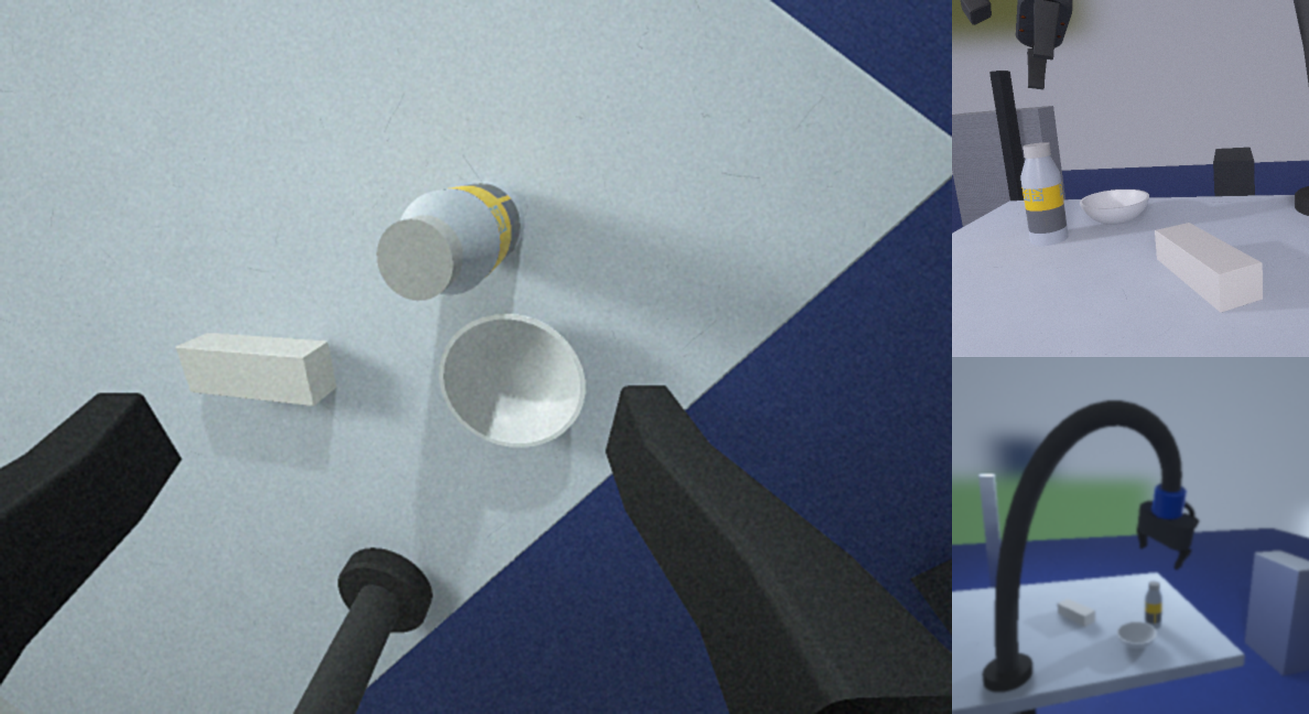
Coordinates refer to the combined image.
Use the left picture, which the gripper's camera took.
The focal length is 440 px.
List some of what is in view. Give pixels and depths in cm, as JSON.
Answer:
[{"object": "bowl", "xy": [512, 380], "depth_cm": 29.4}, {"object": "block", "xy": [257, 368], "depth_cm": 31.4}, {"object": "bottle", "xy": [449, 240], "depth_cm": 15.8}]

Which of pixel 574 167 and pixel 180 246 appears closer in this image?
pixel 574 167

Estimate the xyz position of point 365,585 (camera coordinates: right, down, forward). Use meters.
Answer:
(-0.102, 0.209, 0.400)

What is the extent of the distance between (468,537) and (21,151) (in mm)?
459

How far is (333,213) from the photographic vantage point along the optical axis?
28.4 centimetres

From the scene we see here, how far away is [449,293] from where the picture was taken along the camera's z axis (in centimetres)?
19.1

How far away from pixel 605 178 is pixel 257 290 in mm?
252

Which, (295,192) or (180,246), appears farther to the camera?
(180,246)

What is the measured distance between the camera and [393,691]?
81.92 inches

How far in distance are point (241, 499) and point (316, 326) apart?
224mm

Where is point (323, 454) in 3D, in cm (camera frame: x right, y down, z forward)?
(-13.1, 8.4, 37.5)

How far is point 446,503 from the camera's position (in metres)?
0.361

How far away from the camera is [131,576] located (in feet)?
1.809

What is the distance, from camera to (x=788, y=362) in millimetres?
1037

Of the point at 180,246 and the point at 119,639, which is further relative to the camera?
the point at 119,639

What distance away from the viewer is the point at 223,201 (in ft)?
0.992

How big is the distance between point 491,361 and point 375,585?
0.251 metres

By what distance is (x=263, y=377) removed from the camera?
31.5cm
